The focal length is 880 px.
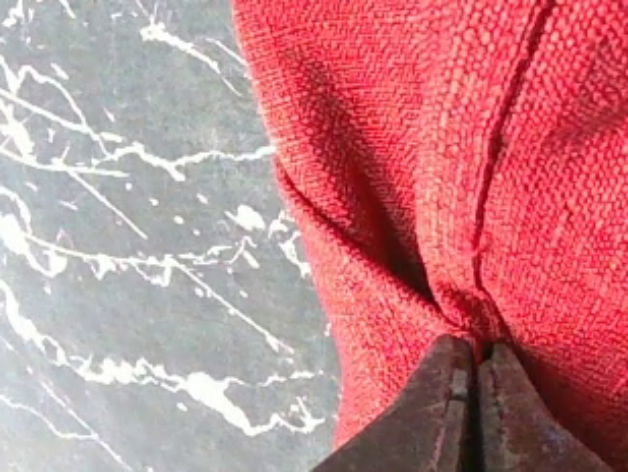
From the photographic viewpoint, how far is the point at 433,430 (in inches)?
3.89

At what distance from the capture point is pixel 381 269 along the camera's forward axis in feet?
0.484

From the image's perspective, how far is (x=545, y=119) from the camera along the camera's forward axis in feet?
0.320

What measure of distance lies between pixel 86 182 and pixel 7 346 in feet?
0.452

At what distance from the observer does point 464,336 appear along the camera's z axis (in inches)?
5.20

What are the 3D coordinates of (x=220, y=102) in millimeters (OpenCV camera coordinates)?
(-19, -28, 196)

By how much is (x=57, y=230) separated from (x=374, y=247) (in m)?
0.163

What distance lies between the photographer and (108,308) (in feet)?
0.923

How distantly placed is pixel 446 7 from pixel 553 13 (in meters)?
0.014

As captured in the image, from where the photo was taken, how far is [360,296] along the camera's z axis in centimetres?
15.0

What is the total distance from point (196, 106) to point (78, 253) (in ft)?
0.320

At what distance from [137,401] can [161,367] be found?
0.099 ft

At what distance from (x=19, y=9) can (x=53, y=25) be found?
17 millimetres

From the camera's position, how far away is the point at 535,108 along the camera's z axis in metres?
0.097

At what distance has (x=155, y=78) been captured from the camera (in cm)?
21.2

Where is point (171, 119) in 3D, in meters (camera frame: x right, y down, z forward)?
(-0.031, -0.027, 0.213)

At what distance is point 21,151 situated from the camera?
28.6 centimetres

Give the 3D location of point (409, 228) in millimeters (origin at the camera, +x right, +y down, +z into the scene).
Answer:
(16, -1, 147)
